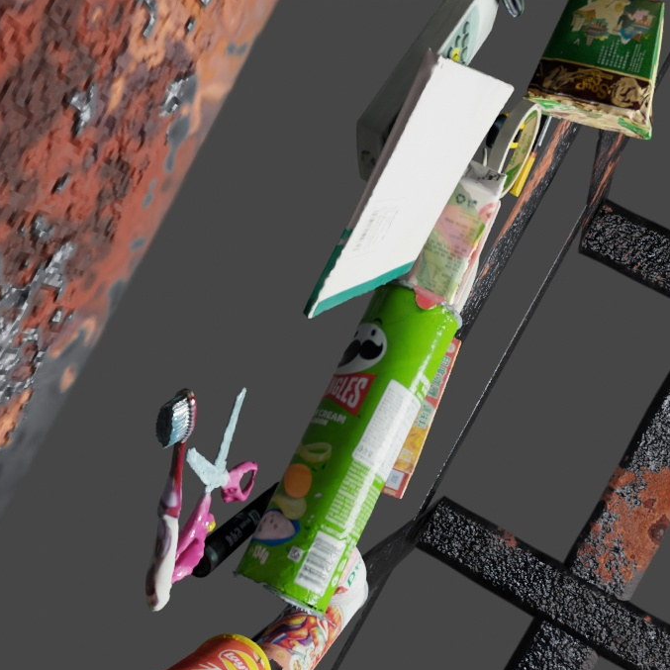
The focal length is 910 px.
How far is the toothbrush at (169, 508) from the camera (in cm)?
48.1
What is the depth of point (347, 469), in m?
0.61
